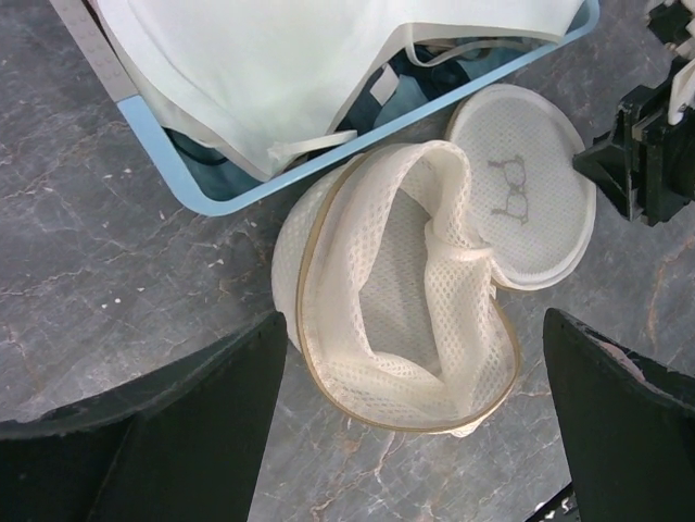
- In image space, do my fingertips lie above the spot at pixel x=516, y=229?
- No.
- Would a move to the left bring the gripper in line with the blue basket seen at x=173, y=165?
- yes
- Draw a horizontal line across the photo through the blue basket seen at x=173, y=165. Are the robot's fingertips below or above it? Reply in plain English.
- In the photo, the robot's fingertips are below the blue basket seen at x=173, y=165.
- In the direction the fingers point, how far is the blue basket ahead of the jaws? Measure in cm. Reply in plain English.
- Around 9.1 cm to go.
